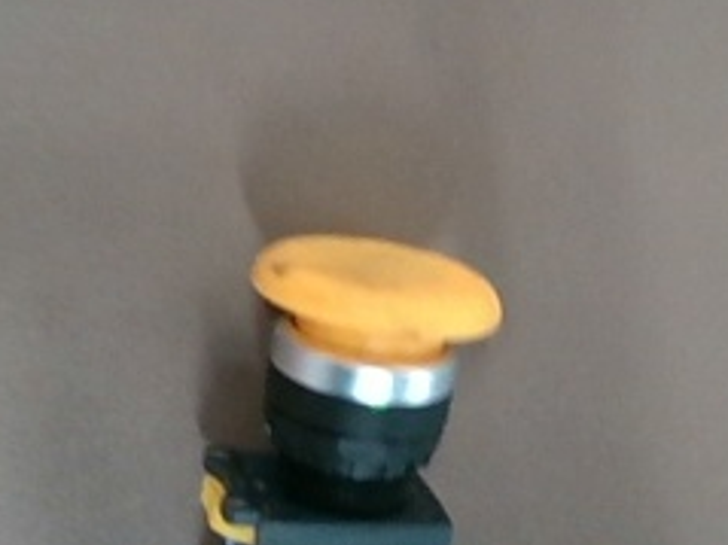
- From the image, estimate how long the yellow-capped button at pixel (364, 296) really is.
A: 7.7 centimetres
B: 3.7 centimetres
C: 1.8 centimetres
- B
